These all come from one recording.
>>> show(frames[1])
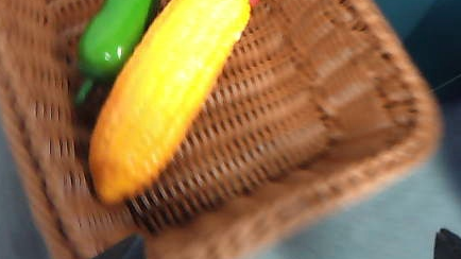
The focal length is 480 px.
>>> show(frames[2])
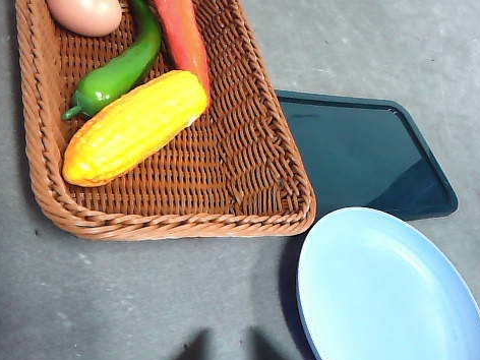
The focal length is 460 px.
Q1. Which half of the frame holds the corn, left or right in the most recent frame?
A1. Left

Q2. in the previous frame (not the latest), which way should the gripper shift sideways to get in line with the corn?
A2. Left

